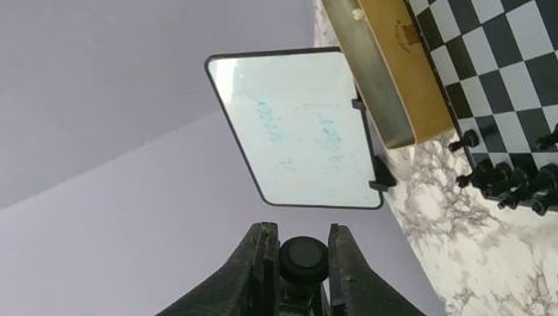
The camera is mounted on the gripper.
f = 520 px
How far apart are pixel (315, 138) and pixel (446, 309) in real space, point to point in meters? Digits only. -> 0.344
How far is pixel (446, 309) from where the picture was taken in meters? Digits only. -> 0.796
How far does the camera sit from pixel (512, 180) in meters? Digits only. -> 0.369
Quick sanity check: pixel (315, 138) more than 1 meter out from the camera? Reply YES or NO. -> NO
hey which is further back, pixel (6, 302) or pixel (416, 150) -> pixel (6, 302)
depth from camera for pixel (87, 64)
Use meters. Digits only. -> 0.737
